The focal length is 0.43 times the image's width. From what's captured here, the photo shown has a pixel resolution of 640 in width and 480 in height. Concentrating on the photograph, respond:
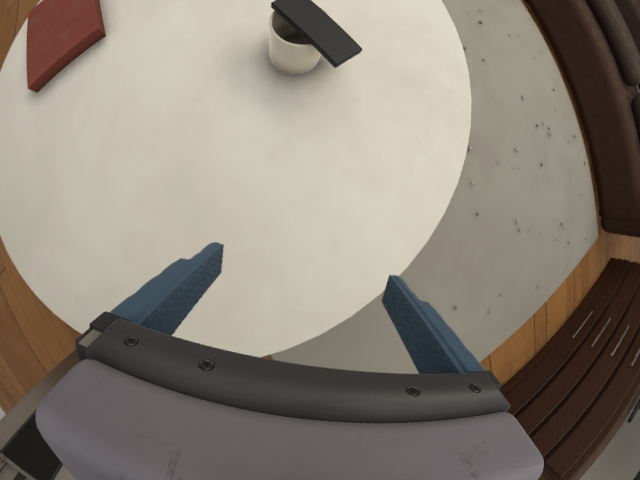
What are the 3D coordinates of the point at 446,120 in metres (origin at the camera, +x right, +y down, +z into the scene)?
(0.245, -0.231, 0.456)

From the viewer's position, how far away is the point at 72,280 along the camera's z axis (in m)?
0.364

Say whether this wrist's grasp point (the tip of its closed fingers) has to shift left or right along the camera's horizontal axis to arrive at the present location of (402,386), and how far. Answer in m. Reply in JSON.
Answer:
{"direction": "right", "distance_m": 0.036}

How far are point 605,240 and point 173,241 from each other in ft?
9.017

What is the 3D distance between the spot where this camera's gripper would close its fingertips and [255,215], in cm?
23.8

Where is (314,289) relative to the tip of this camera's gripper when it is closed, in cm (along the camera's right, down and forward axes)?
(0.2, 5.6, 24.4)

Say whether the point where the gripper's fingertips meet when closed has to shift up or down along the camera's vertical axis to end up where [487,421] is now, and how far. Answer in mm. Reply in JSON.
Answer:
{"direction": "down", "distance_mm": 25}

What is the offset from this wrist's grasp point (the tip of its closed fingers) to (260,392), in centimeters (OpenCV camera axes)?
(-0.3, 1.1, -14.7)

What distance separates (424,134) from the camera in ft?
1.480

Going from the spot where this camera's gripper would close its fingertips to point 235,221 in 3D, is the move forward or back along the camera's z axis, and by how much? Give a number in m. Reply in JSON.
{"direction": "forward", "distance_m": 0.206}

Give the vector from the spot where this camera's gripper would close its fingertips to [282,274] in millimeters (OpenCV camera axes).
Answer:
(-49, 29, 231)

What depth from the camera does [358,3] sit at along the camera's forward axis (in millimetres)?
393

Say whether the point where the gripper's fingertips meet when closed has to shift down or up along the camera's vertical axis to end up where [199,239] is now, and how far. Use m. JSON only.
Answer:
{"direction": "up", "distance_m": 0.027}

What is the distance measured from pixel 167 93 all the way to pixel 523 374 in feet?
6.689

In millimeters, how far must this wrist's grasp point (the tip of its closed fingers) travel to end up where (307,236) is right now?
233

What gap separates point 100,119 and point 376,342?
1.078m

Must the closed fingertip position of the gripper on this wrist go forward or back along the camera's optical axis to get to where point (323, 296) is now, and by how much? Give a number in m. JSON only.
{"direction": "forward", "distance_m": 0.249}

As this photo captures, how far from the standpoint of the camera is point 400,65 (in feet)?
1.397

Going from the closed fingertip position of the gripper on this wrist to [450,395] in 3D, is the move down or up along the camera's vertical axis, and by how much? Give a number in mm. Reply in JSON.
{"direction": "down", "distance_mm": 21}

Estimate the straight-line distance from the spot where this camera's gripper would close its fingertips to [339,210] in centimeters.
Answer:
25.0
